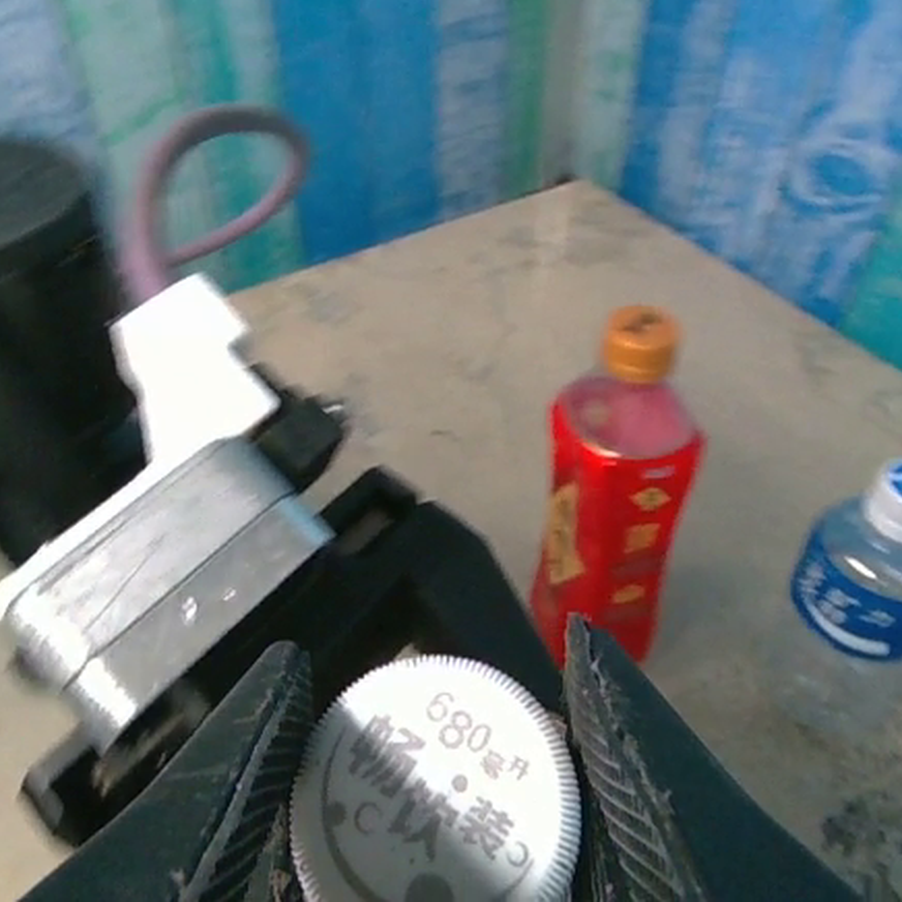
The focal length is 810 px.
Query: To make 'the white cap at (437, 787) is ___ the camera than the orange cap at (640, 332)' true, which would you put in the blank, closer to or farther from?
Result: closer to
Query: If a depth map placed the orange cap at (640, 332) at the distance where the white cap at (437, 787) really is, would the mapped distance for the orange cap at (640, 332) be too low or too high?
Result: too low
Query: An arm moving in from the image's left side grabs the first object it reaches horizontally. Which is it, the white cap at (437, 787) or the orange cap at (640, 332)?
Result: the white cap
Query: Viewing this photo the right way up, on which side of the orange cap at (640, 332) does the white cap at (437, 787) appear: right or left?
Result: left
